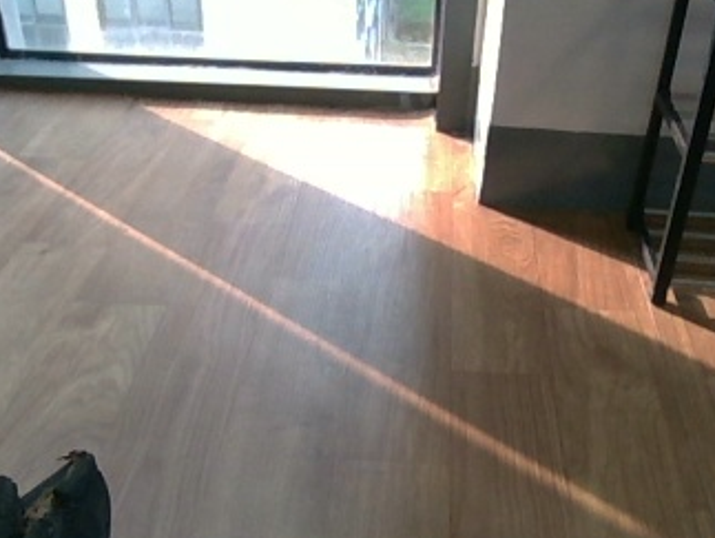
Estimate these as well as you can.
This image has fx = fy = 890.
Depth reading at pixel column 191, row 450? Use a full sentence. Seen from the camera, pixel column 191, row 450 lies at a depth of 79.1 cm.
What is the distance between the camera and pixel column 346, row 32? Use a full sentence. The distance from the camera to pixel column 346, row 32 is 151.7 cm.
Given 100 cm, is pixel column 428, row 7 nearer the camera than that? no
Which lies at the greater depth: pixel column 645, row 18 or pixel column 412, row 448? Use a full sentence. Depth comparison of pixel column 645, row 18 and pixel column 412, row 448: the farther is pixel column 645, row 18.
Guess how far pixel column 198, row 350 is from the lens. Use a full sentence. From the viewpoint of this photo, pixel column 198, row 350 is 91.4 cm away.
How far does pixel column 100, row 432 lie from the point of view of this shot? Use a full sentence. Looking through the camera, pixel column 100, row 432 is about 81.0 cm away.
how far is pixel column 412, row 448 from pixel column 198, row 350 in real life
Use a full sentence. The distance separating pixel column 198, row 350 and pixel column 412, row 448 is roughly 25.8 cm.
